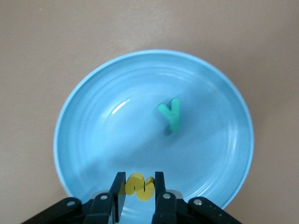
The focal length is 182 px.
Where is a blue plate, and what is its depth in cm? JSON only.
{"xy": [107, 140], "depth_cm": 19.2}
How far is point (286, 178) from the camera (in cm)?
22.0
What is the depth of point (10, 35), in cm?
17.5
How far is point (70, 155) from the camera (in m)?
0.186
